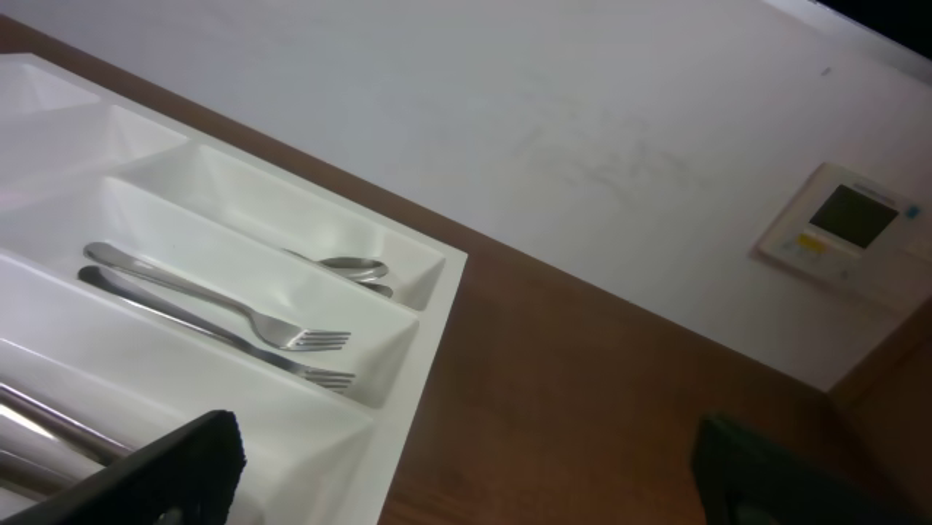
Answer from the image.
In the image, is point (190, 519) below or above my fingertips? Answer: Point (190, 519) appears below the fingertips in the image.
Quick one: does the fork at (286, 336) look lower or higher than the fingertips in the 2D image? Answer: The fork at (286, 336) is higher in the 2D image.
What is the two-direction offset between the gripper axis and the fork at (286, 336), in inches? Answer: The alignment correction needed for the fork at (286, 336) in the end effector's frame is 4.9 inches left and 4.4 inches down.
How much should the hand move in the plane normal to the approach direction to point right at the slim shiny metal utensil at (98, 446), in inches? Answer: The alignment correction needed for the slim shiny metal utensil at (98, 446) in the gripper's frame is 6.8 inches left and 4.0 inches down.
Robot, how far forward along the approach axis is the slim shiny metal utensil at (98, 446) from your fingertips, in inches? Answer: 3.7 inches forward.
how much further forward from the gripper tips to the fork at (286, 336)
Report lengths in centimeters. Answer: I'd say 20.3 centimeters.
